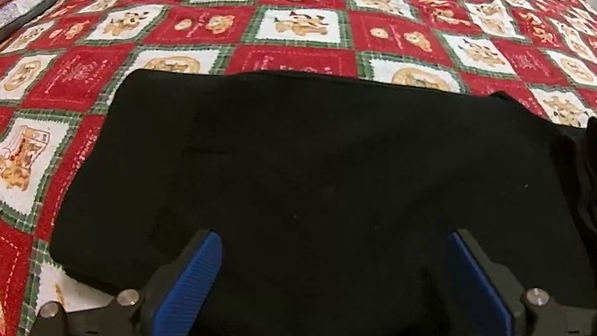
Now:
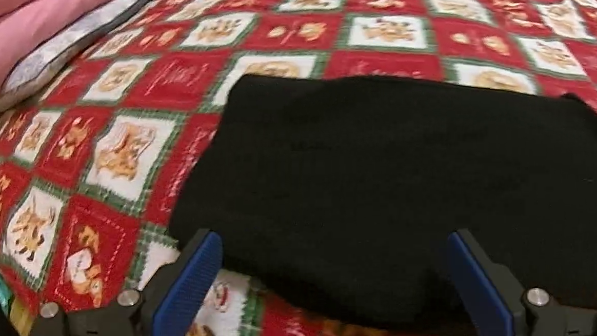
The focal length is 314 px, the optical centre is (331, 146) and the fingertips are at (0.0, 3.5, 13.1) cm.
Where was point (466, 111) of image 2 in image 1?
[389, 110]
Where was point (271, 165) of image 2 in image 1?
[155, 174]
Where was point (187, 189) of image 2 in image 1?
[69, 203]
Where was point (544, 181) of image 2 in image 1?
[475, 187]
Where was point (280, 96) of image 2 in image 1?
[168, 93]
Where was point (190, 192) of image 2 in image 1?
[72, 206]
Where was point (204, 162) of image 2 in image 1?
[86, 170]
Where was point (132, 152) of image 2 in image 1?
[26, 159]
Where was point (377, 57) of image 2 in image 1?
[286, 51]
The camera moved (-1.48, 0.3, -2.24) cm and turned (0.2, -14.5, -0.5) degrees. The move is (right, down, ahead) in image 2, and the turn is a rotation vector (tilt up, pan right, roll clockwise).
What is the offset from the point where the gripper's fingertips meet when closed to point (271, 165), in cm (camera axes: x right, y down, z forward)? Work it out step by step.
In image 1: (155, 174)
Lens distortion: too large to triangulate
Estimated depth: about 16.4 cm
Right of the camera = (x - centre x) * depth / focal length = (271 - 331) * 16.4 / 314 = -3.1 cm
Down from the camera = (y - centre y) * depth / focal length = (165 - 146) * 16.4 / 314 = 1.0 cm
Offset = (right, down, depth) - fingertips = (-3.1, 1.0, 16.4) - (0.0, 3.5, 13.1) = (-3.1, -2.5, 3.3) cm
Would the fingertips close on that exact spot? no
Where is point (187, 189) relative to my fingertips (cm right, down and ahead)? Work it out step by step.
In image 1: (69, 203)
Lens distortion: too large to triangulate
Estimated depth: about 15.3 cm
Right of the camera: about -7.6 cm
Down from the camera: about 2.3 cm
Offset = (right, down, depth) - fingertips = (-7.6, 2.3, 15.3) - (0.0, 3.5, 13.1) = (-7.6, -1.2, 2.2) cm
Would the fingertips close on that exact spot? no
